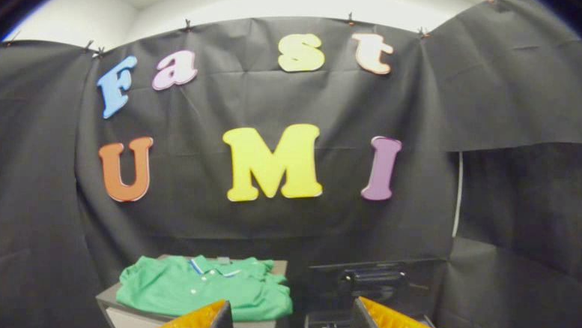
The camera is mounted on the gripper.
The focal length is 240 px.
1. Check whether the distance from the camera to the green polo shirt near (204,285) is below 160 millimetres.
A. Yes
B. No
B
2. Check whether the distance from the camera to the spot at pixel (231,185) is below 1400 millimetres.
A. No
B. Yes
B
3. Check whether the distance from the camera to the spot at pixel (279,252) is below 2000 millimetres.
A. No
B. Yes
B
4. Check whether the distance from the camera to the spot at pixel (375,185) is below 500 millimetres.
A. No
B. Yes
A
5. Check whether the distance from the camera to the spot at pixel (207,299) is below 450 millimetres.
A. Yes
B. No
A
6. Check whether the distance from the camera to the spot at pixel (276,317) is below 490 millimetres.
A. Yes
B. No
A
